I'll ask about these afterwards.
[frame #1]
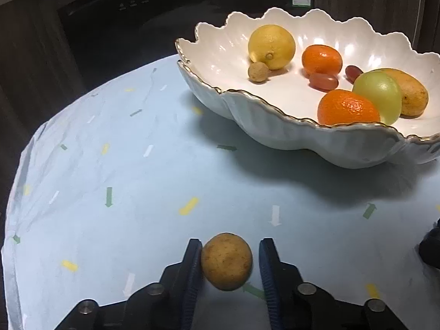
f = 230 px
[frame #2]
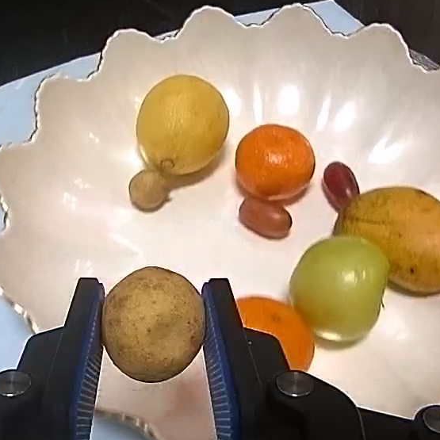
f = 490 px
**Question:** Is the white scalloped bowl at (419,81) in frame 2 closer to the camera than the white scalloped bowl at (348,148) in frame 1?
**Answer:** No.

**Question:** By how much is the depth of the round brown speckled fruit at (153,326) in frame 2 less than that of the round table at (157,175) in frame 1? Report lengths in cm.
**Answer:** 6.3

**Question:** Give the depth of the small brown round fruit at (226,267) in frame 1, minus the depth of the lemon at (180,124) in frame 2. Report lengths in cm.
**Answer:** -16.3

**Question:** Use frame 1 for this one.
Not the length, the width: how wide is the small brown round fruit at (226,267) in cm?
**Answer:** 2.5

